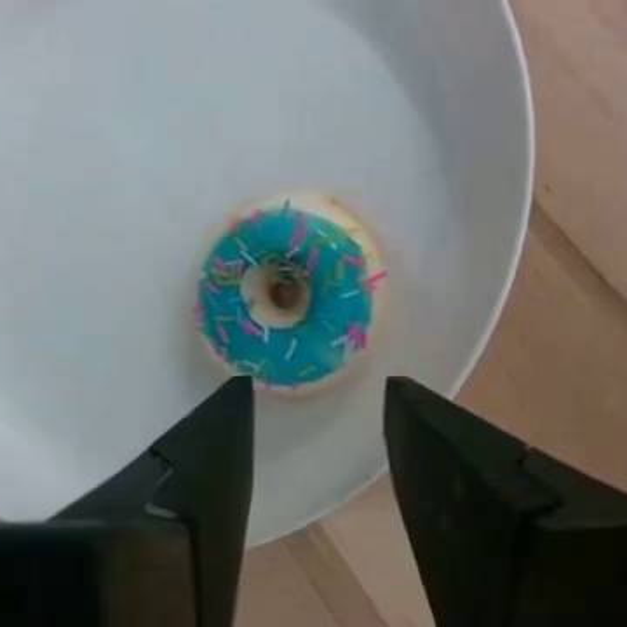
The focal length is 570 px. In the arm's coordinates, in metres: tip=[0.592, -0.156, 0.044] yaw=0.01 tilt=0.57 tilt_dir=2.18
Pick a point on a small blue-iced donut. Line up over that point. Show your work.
Small blue-iced donut: pixel (286, 296)
Where the gripper would land: (364, 399)
Gap right in the image ≈ -0.016 m
Gap up in the image ≈ 0.024 m
Image right, in the arm's axes = (cos(yaw), sin(yaw)) = (cos(0.01), sin(0.01)) = (1.000, 0.010)
Image up, in the arm's axes = (-sin(yaw), cos(yaw)) = (-0.010, 1.000)
Move = gap right * image right + gap up * image up = -0.016 * (1.000, 0.010) + 0.024 * (-0.010, 1.000) = (-0.016, 0.024) m
Goal = tip + move = (0.592, -0.156) + (-0.016, 0.024) = (0.576, -0.132) m
Length of the move = sqrt((-0.016)^2 + 0.024^2) = 0.029 m
Lined up to begin with (within 0.02 m)? 0.029 >= 0.02, so no
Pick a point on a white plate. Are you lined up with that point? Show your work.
White plate: pixel (53, 192)
Where the gripper would land: (364, 399)
Gap right in the image ≈ -0.096 m
Gap up in the image ≈ 0.062 m
Image right, in the arm's axes = (cos(yaw), sin(yaw)) = (cos(0.01), sin(0.01)) = (1.000, 0.010)
Image up, in the arm's axes = (-sin(yaw), cos(yaw)) = (-0.010, 1.000)
Move = gap right * image right + gap up * image up = -0.096 * (1.000, 0.010) + 0.062 * (-0.010, 1.000) = (-0.097, 0.061) m
Goal = tip + move = (0.592, -0.156) + (-0.097, 0.061) = (0.495, -0.095) m
Length of the move = sqrt((-0.097)^2 + 0.061^2) = 0.115 m
Lined up (within 0.02 m)? 0.115 >= 0.02, so no
